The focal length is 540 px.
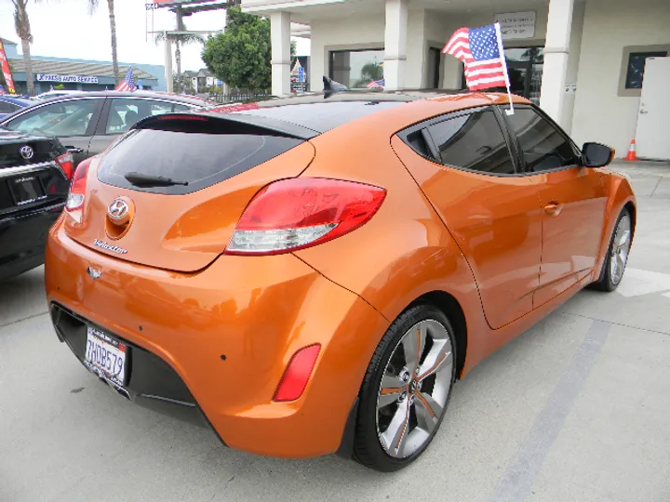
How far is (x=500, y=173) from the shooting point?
2.60 meters

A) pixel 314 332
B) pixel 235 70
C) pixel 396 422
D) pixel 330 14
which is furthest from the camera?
pixel 235 70

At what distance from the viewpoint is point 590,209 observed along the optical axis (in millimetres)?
3363

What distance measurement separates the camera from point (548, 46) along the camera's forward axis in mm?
11414

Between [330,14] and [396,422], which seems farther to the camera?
[330,14]

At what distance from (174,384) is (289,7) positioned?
14514 millimetres

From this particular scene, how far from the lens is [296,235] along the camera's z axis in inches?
69.5

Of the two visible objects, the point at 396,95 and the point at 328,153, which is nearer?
the point at 328,153

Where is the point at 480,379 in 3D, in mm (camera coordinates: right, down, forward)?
(802, 710, 2973)

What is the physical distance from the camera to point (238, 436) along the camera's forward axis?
1.80 metres

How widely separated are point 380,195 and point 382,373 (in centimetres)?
64

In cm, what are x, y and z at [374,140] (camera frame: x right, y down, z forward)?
(15, -42, 208)

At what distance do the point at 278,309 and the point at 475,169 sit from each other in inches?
48.4

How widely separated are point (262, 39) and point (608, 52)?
30341 mm

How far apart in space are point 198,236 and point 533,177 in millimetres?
1828

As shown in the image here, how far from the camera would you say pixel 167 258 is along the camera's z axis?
1.84 metres

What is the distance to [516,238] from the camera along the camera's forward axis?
2568 mm

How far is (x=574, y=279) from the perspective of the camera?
11.1 ft

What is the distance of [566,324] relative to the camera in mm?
3697

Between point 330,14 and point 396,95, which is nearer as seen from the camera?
point 396,95

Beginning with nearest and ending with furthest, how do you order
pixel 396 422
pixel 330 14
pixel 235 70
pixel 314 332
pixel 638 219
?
pixel 314 332
pixel 396 422
pixel 638 219
pixel 330 14
pixel 235 70

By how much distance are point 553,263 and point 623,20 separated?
40.0ft

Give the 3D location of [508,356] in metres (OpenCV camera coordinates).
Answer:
(1.04, 0.64, 3.25)
